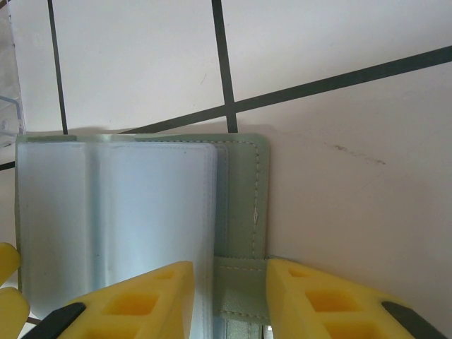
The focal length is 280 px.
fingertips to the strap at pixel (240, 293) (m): 0.009
